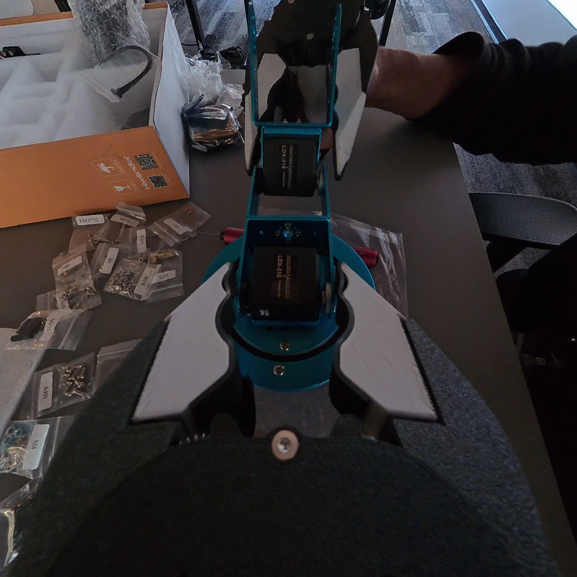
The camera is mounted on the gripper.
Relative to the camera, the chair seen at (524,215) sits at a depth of 38.3 centimetres.
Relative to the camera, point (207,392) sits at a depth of 6.6 centimetres.
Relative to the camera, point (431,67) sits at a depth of 27.4 centimetres.
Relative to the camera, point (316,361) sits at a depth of 14.0 centimetres.
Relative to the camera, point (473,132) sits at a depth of 30.8 centimetres.
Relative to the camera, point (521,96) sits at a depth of 27.1 centimetres.
